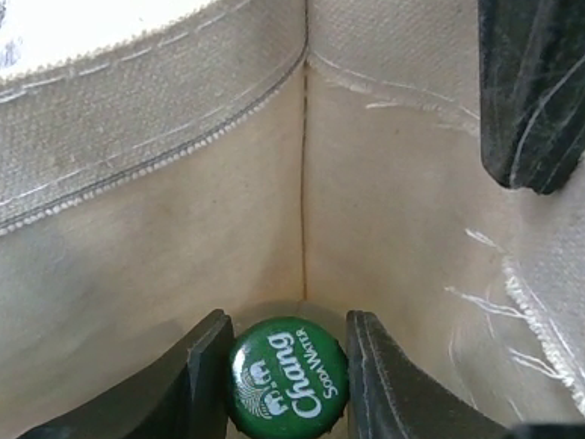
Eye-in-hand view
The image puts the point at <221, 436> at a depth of 108 millimeters.
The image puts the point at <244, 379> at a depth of 126 millimeters.
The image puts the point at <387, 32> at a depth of 103 millimeters.
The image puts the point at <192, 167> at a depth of 120 millimeters.
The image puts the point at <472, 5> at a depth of 93 millimeters.
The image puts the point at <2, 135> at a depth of 91 millimeters.
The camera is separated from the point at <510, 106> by 69 millimeters.
